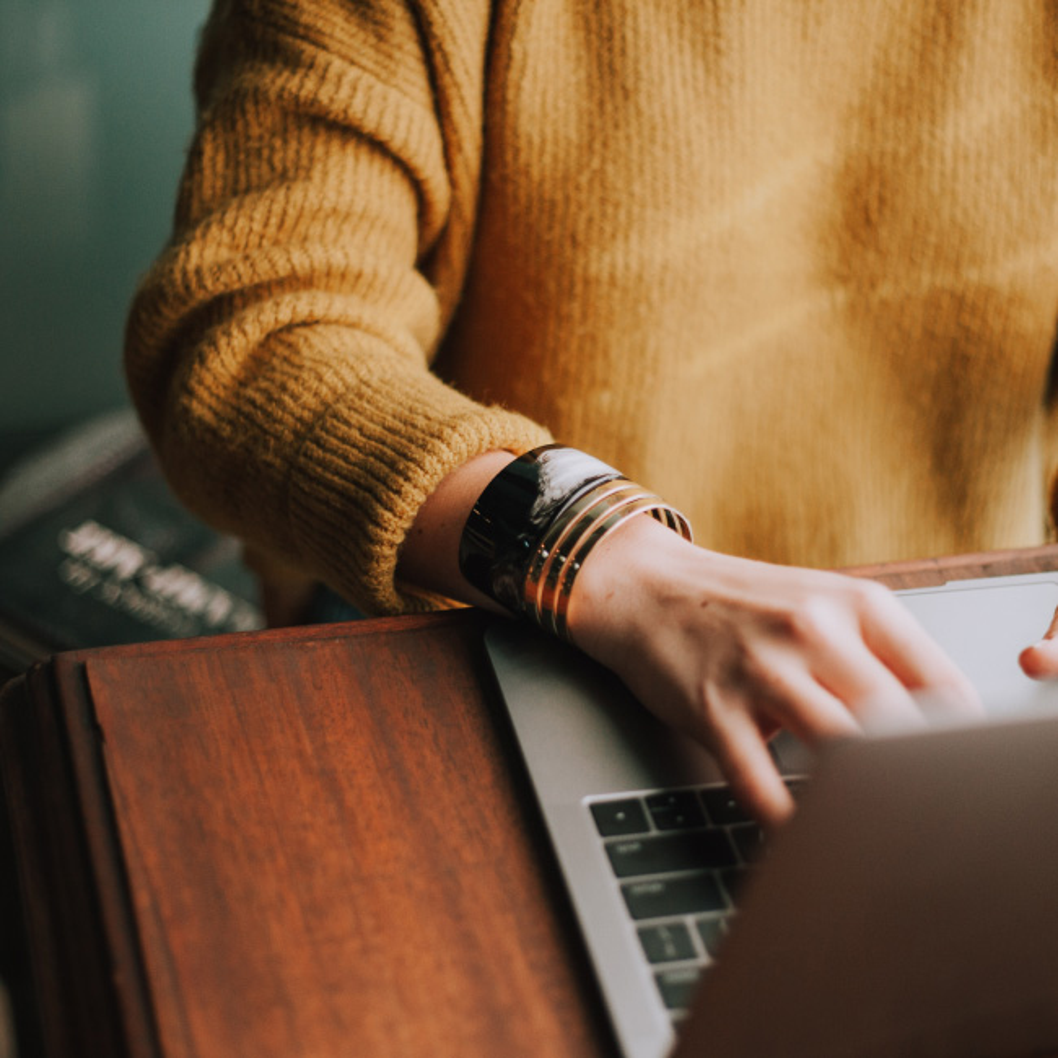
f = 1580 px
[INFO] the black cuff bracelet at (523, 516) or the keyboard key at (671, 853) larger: the black cuff bracelet
